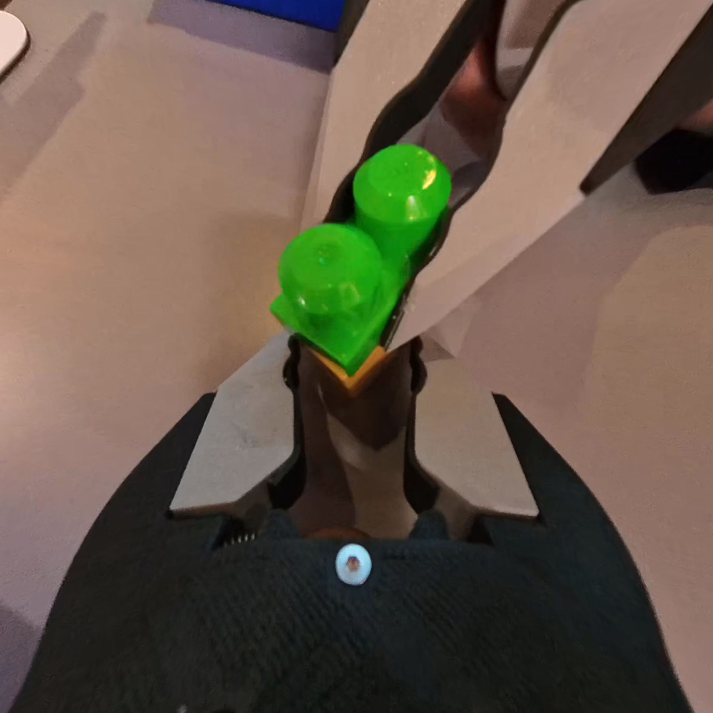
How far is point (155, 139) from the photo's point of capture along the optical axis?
0.19 meters

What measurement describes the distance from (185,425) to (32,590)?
0.13 meters

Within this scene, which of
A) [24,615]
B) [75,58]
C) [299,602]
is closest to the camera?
[299,602]

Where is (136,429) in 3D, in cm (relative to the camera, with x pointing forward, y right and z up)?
(14.5, -10.6, -3.5)

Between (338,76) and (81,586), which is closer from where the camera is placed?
(81,586)

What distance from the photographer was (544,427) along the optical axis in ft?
0.48

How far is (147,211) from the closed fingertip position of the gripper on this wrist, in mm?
143

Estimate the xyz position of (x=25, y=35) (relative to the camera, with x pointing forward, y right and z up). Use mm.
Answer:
(205, -227, 220)

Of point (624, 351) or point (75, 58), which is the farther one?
point (75, 58)

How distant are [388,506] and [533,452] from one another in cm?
8.3

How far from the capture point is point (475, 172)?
7.29 inches

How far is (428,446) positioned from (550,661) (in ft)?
0.13

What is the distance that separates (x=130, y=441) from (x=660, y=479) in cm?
25.2

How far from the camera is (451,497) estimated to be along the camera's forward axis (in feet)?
0.21

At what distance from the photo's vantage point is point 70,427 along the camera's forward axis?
144mm

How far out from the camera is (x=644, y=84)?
0.06 meters

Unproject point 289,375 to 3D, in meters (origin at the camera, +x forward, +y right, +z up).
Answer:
(0.104, -0.023, -0.006)

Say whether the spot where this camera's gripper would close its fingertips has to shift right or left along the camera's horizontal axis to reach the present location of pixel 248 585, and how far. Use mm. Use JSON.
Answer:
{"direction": "left", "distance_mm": 17}

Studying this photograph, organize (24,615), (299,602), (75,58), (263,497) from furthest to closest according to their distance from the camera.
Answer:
(75,58), (24,615), (263,497), (299,602)

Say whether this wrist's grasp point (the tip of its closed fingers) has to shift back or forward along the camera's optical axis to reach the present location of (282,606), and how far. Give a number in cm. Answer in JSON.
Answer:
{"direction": "back", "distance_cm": 10.8}

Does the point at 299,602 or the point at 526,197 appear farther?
the point at 526,197

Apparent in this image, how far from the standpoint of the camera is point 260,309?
161 mm

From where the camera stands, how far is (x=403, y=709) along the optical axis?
0.04 m

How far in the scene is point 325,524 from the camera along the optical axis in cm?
13.5

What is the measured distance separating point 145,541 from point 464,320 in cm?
15.4

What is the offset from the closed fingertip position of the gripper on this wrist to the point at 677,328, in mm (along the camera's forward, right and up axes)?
(8, 173, 1)

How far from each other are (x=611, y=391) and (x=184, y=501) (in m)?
0.19
